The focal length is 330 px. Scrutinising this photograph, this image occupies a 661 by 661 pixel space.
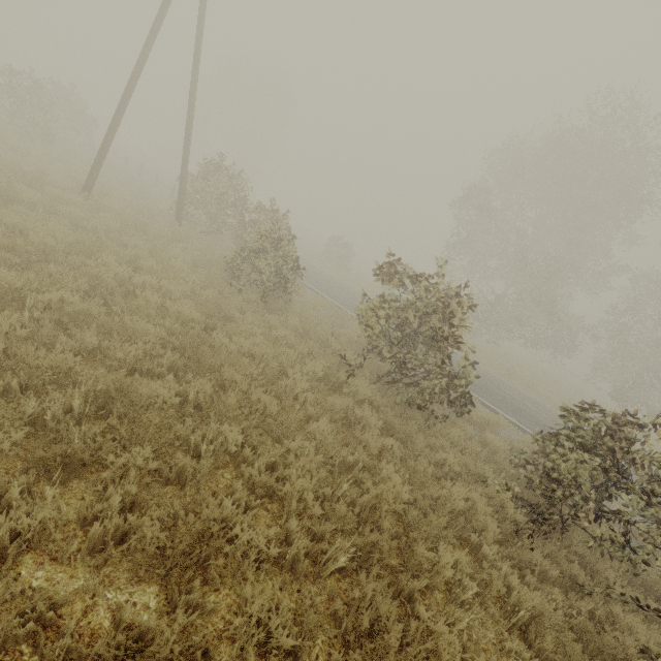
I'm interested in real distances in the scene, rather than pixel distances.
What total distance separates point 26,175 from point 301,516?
12848mm

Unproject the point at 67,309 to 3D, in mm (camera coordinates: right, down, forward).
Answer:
(-4020, -324, 5055)

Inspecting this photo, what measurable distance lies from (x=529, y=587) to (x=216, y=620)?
451 centimetres

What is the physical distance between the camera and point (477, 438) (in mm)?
8633

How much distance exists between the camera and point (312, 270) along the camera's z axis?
69.7ft

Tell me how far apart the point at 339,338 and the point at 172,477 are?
713cm

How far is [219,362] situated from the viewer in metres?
5.38

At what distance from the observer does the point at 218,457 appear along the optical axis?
4332mm

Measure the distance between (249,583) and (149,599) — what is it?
0.91 meters

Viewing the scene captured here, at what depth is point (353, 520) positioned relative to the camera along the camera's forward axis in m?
4.18

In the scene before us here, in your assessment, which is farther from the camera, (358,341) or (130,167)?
(130,167)

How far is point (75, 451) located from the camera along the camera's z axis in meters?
3.36

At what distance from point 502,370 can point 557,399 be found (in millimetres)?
3247

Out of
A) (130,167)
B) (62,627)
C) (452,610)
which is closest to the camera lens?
(62,627)

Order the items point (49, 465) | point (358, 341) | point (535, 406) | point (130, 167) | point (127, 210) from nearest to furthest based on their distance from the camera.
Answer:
point (49, 465) → point (358, 341) → point (127, 210) → point (535, 406) → point (130, 167)

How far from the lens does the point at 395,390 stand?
8.67 metres

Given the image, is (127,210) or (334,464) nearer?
(334,464)

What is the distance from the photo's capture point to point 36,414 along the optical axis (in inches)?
142

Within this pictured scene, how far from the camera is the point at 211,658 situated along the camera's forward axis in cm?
252

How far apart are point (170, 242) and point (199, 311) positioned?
593 centimetres

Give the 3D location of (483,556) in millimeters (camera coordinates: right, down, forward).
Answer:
(2248, 3307, 4844)

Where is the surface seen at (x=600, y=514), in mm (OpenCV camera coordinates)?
(4479, 3057, 5480)

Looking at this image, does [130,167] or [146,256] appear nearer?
[146,256]
